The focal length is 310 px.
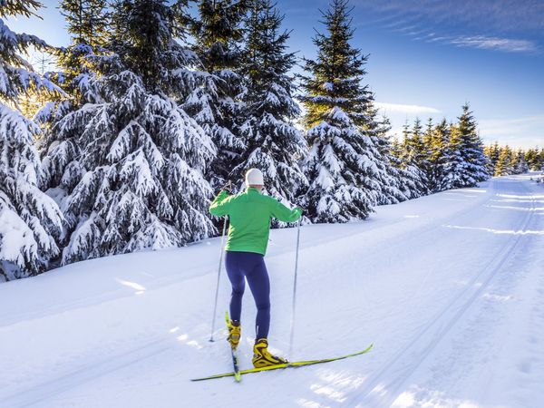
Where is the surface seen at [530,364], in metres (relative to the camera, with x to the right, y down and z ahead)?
(2.96, 1.84, 3.49)

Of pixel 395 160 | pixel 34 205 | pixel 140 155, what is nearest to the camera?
pixel 34 205

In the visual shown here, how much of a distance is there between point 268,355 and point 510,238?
34.3 feet

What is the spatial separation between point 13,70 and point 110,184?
3528 mm

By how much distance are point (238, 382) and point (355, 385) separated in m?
1.28

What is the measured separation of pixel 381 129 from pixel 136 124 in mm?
22969

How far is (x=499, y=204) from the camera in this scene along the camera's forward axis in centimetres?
2075

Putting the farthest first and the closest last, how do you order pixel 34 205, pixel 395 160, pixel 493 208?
pixel 395 160 > pixel 493 208 > pixel 34 205

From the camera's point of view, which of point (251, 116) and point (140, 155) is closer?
point (140, 155)

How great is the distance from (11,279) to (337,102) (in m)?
13.6

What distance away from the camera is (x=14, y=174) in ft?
22.4

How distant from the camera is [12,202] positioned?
6902 millimetres

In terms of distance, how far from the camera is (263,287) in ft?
12.3

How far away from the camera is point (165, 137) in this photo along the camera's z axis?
31.2 feet

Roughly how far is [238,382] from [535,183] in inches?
2390

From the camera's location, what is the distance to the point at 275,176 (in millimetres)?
12383

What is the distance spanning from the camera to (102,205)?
30.2 feet

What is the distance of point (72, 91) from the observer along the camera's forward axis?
11266 millimetres

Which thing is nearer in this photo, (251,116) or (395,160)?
(251,116)

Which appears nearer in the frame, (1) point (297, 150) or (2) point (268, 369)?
(2) point (268, 369)

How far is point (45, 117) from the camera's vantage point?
9859 millimetres

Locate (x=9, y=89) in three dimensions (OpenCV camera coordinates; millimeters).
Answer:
(-5764, -2519, 6711)

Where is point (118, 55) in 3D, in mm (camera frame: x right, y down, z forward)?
(-4628, -4464, 9203)
